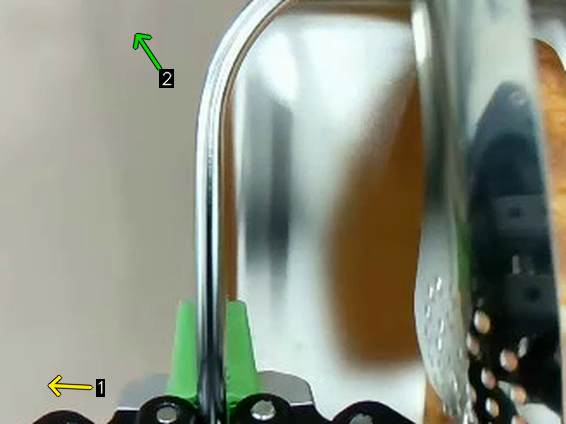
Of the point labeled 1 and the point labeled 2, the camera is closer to the point labeled 2.
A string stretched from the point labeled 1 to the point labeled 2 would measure 8.2 inches.
